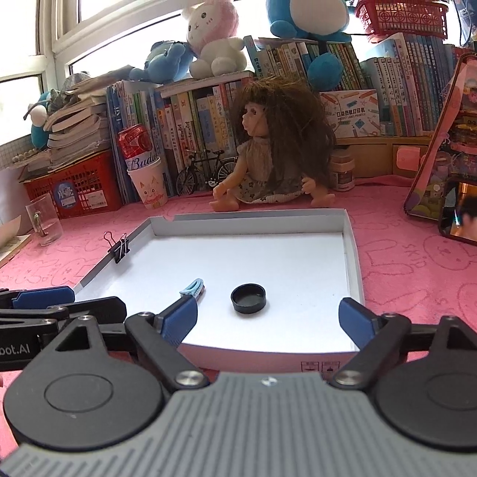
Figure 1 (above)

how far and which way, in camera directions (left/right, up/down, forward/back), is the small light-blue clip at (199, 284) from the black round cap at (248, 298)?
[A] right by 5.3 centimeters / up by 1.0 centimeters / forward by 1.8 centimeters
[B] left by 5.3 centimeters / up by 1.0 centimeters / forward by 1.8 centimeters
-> [B] left by 5.3 centimeters / up by 1.0 centimeters / forward by 1.8 centimeters
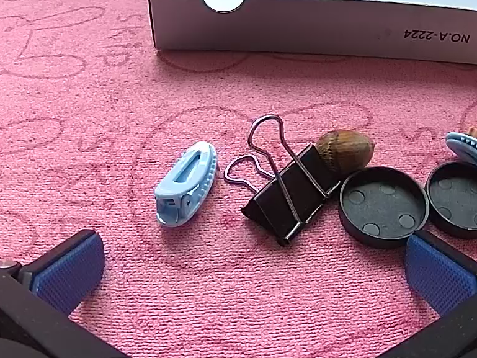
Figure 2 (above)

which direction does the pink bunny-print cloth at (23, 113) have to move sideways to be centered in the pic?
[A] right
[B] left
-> [A] right
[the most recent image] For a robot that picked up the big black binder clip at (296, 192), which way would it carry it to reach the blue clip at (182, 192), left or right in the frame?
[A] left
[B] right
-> [A] left
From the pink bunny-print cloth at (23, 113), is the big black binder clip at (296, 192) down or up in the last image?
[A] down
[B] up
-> [A] down
